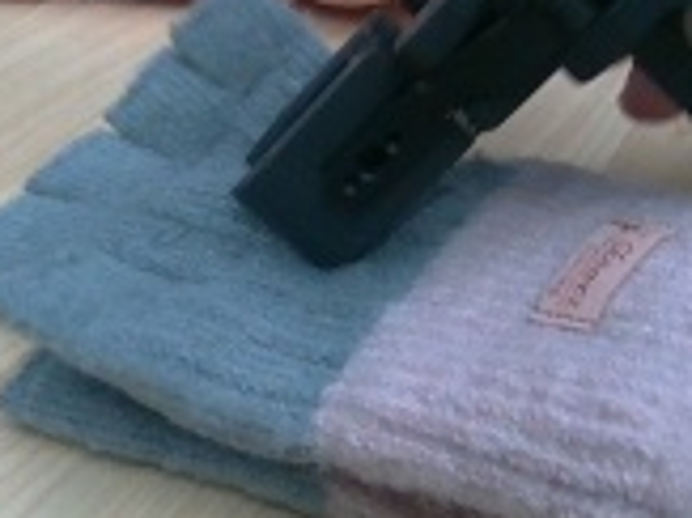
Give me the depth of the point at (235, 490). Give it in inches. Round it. 6 inches.
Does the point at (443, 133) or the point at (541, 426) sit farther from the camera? The point at (443, 133).
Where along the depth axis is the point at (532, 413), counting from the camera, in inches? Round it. 5 inches.
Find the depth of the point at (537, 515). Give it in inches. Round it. 5 inches.
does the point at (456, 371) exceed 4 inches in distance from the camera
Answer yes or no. Yes.
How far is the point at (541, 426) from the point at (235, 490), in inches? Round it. 2 inches.
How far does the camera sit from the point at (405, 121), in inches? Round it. 6 inches.
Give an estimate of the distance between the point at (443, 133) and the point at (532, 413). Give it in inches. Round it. 2 inches.
